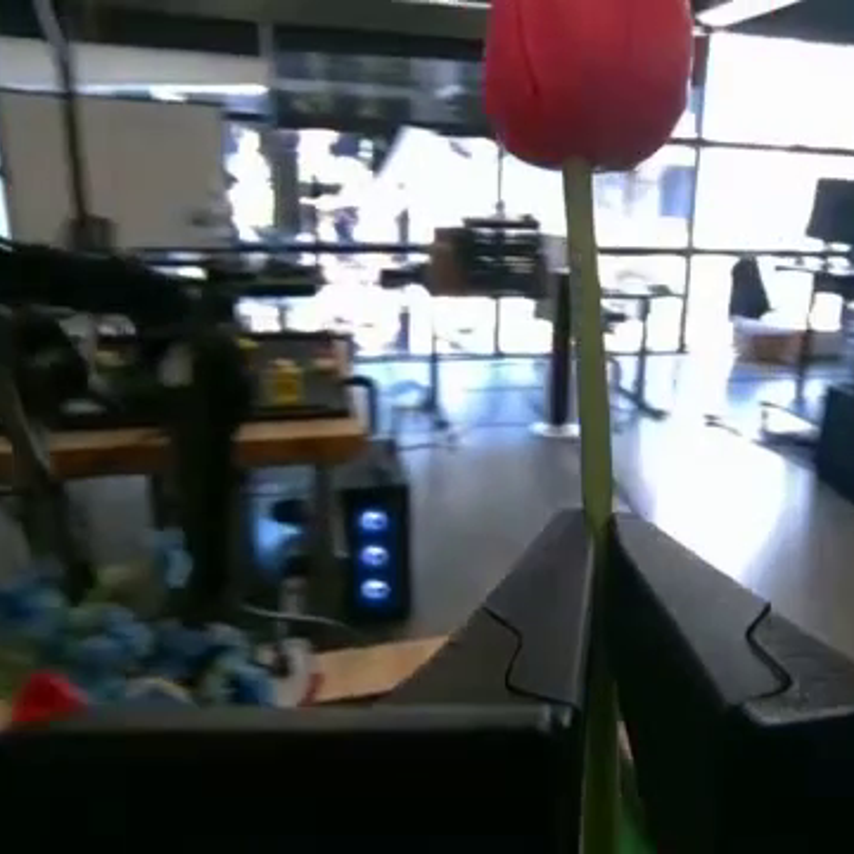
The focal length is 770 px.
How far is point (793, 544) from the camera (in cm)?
309.8
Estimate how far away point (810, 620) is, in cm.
254.9
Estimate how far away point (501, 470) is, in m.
3.81
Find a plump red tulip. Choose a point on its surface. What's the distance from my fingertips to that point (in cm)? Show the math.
Where the fingertips would meet: at (615, 550), depth ≈ 10.9 cm
Plump red tulip: at (587, 58), depth ≈ 11.6 cm
Forward = object depth − fingertip depth = 11.6 − 10.9 = 0.7 cm
Right of the fingertips ≈ -0.3 cm
Down from the fingertips ≈ -7.3 cm
Distance = √(forward² + right² + down²) = √(0.7² + (-0.3)² + (-7.3)²) = 7.3 cm
